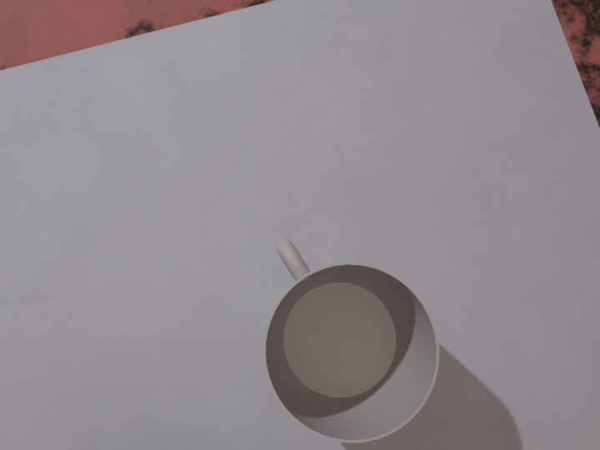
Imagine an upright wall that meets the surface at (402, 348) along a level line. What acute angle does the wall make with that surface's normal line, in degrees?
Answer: 80
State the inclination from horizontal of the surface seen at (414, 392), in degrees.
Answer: 89
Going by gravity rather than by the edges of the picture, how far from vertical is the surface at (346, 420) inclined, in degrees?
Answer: 4
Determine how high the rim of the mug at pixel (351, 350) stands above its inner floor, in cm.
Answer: 7.9
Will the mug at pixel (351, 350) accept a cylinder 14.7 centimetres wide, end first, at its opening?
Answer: Nope
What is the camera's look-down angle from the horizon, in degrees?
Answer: 81
